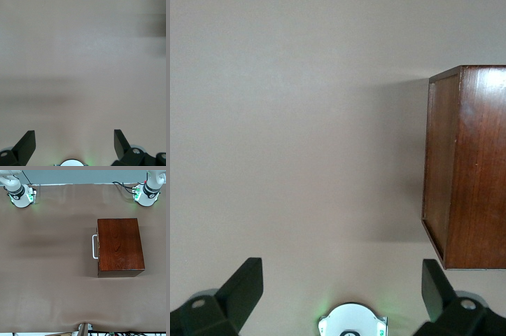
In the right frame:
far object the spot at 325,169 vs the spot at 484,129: The spot at 325,169.
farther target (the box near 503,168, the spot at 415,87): The spot at 415,87.
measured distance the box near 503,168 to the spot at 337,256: 0.47 m.
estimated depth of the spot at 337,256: 0.72 m.
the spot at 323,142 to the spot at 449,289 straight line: 0.56 m.
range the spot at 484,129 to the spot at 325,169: 0.37 m.
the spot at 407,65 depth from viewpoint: 0.59 m.
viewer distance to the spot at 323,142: 0.65 m.
